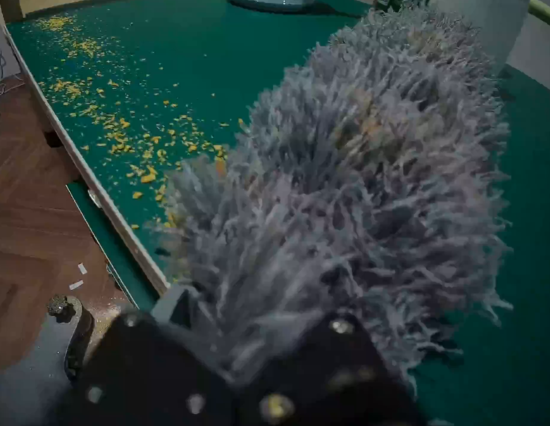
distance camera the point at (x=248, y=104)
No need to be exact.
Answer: Depth: 20 cm.
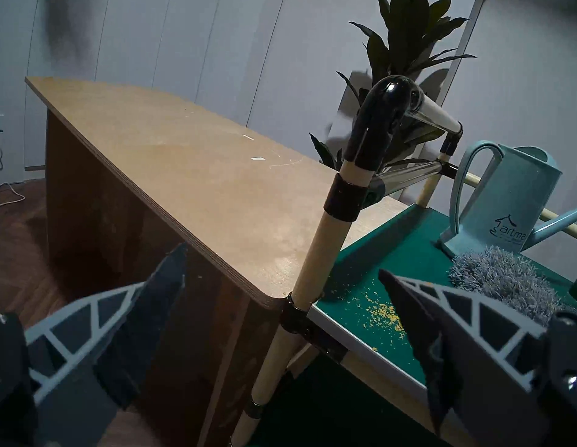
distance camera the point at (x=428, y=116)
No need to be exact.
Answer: Depth: 32 cm.
